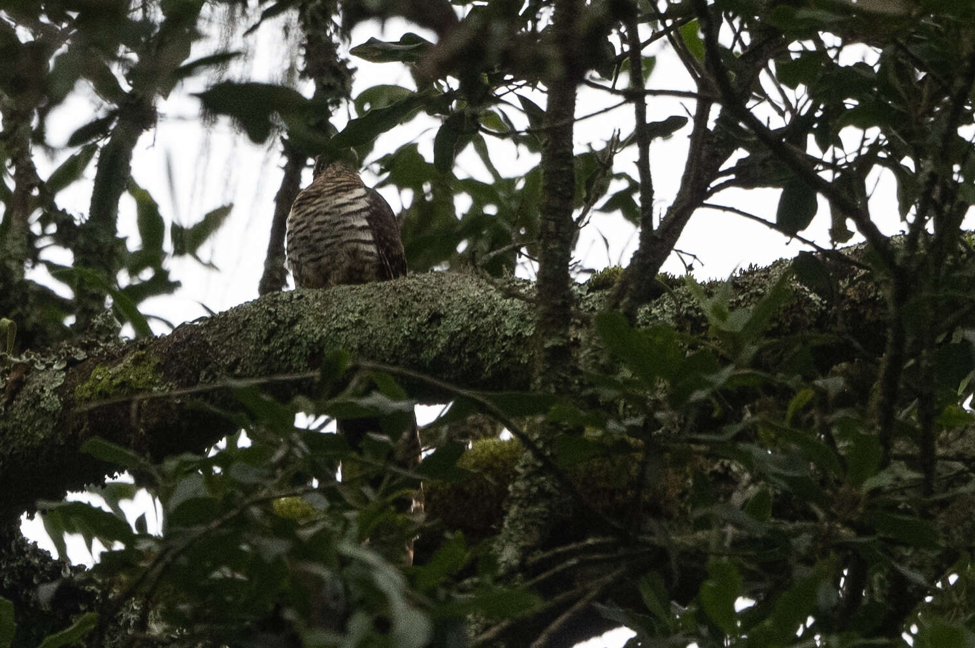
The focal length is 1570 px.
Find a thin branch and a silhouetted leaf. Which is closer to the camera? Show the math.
Thin branch: pixel (514, 433), depth ~ 165.9 cm
Silhouetted leaf: pixel (255, 104), depth ~ 141.2 cm
Comparison: 141.2 < 165.9
Closer to the camera: silhouetted leaf
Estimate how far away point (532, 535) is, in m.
1.850
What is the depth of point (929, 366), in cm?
178.7
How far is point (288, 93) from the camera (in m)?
1.425
